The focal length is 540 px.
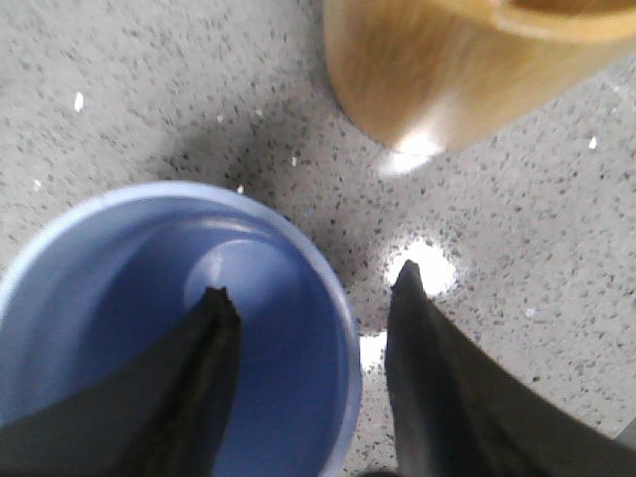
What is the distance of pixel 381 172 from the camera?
0.210m

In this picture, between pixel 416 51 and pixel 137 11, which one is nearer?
pixel 416 51

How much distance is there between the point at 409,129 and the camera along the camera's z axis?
163mm

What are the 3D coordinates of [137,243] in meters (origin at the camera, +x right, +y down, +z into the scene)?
(-0.050, 0.001, 0.152)

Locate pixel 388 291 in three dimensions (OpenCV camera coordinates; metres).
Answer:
(0.028, 0.021, 0.212)

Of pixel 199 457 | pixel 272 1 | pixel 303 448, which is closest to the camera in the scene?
pixel 199 457

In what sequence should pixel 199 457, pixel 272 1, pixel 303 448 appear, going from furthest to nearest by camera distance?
pixel 272 1 → pixel 303 448 → pixel 199 457

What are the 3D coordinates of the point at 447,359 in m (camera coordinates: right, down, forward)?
(0.021, 0.019, 0.088)

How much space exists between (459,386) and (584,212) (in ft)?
0.515

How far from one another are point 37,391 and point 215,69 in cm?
13.4

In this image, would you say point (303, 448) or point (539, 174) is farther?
point (539, 174)

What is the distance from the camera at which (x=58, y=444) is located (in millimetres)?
64

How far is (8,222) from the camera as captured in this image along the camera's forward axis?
0.214 m

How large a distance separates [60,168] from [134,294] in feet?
0.259

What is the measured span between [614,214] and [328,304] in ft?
0.490

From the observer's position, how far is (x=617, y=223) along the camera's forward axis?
0.687ft

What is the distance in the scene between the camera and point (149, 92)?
0.211 metres

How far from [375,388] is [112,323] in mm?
105

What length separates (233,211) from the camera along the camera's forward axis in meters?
0.126

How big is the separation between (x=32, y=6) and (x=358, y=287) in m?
0.170

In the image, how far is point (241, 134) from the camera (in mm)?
211

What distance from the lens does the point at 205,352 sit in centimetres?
9.7

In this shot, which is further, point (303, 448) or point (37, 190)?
point (37, 190)
